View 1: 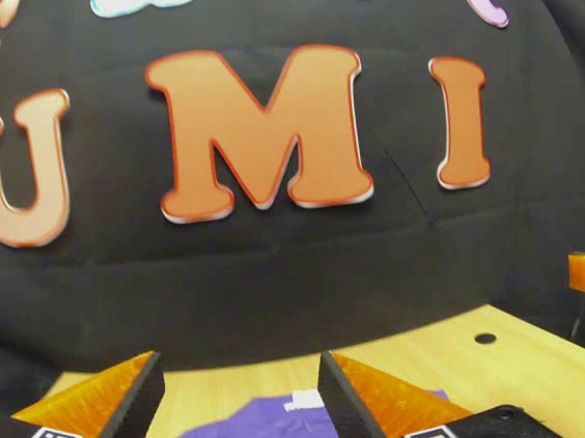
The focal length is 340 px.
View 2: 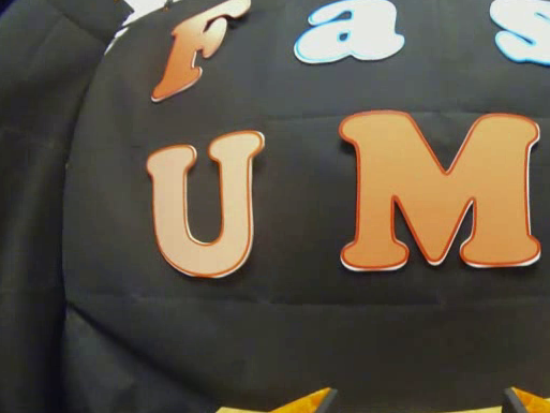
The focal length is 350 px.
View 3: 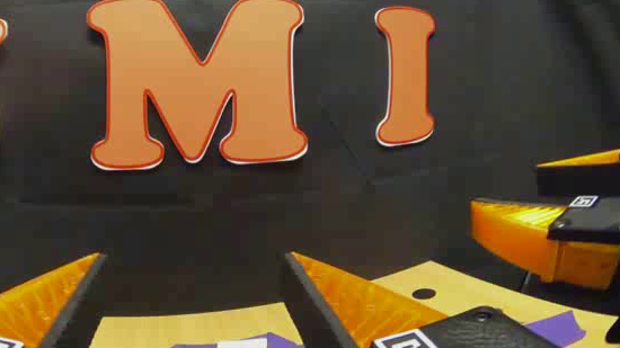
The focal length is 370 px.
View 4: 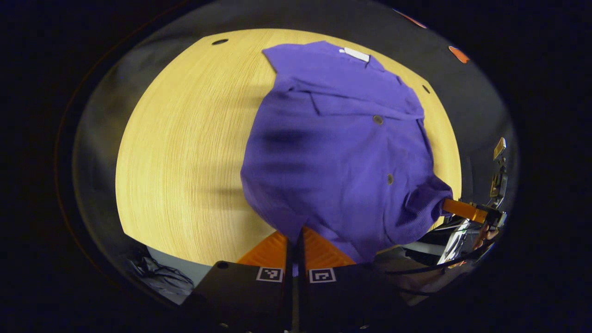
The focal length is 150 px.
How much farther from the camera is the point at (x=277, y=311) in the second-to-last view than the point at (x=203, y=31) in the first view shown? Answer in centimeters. 25.4 cm
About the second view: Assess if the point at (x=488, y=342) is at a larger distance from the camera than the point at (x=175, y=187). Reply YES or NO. NO
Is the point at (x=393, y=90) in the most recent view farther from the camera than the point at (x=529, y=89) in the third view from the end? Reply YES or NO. NO
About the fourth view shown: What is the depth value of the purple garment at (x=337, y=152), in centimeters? Approximately 22.1 cm
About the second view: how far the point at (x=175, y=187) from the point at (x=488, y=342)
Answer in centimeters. Approximately 74.2 cm
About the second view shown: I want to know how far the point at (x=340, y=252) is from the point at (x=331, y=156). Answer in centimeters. Approximately 20.0 cm
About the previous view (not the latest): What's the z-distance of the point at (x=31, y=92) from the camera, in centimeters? Approximately 48.0 cm
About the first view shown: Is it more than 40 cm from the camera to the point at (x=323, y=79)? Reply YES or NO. YES
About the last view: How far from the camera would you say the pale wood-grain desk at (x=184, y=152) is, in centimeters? Approximately 21.1 cm
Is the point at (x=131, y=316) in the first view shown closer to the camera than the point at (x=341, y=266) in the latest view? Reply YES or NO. NO
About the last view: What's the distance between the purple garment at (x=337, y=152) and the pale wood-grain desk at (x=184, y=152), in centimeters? Approximately 26.5 cm
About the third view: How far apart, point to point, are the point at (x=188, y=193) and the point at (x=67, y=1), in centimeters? Approximately 47.3 cm
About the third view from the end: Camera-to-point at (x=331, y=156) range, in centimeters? Approximately 62.3 cm
